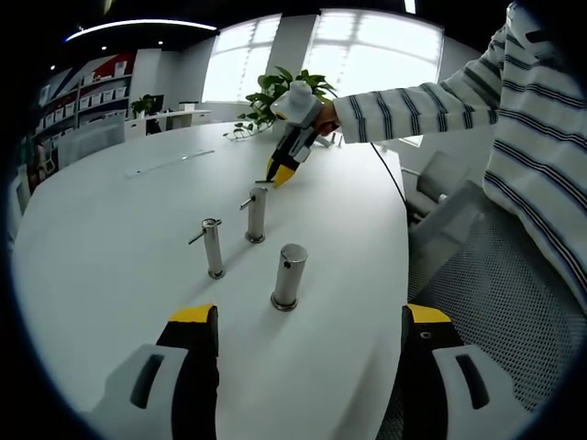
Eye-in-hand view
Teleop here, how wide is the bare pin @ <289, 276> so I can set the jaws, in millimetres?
Around 19mm.
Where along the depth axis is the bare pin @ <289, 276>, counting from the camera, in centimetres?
Around 14.2cm.
